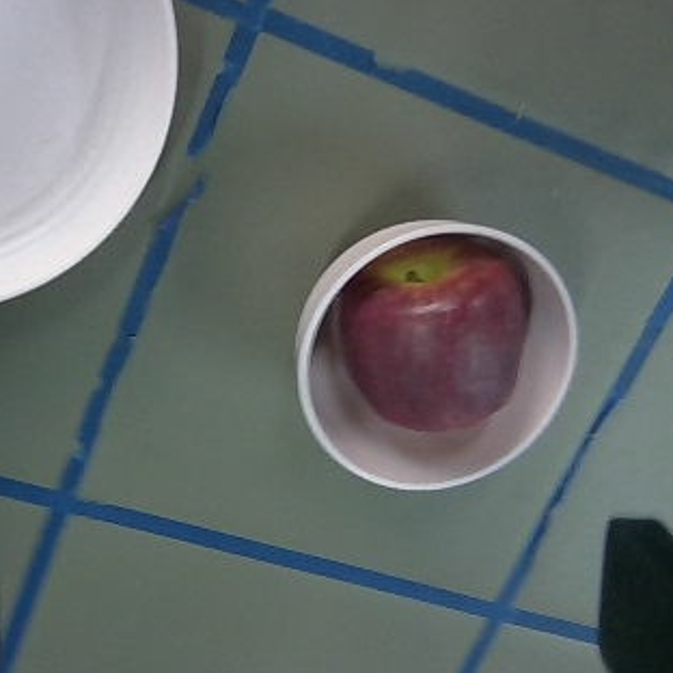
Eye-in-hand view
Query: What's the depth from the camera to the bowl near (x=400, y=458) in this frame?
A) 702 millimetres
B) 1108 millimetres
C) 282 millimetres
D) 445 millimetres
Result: D)
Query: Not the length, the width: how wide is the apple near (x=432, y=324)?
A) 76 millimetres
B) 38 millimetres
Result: A)
